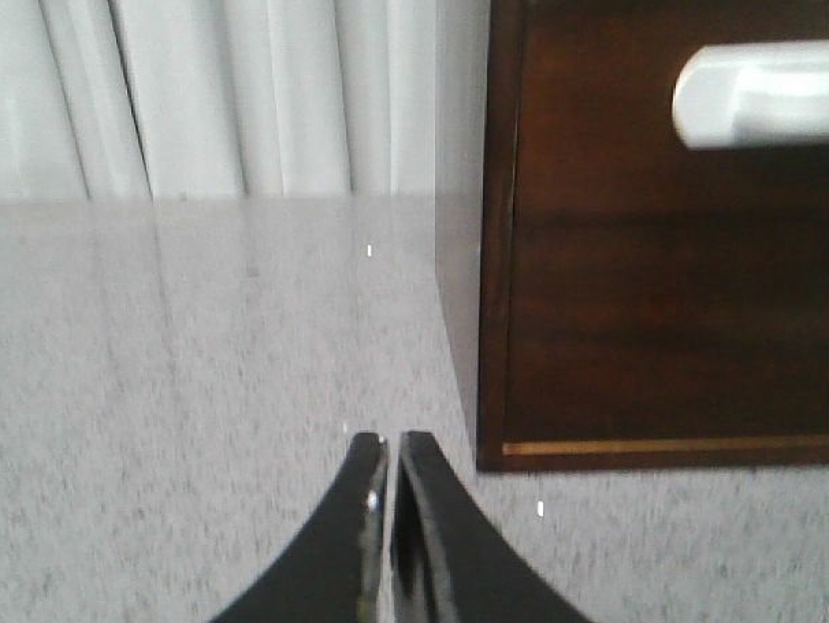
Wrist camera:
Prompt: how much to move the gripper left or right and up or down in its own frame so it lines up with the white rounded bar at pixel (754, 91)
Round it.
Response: Right 5 inches, up 2 inches

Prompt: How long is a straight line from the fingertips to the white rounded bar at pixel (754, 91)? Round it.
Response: Roughly 8 inches

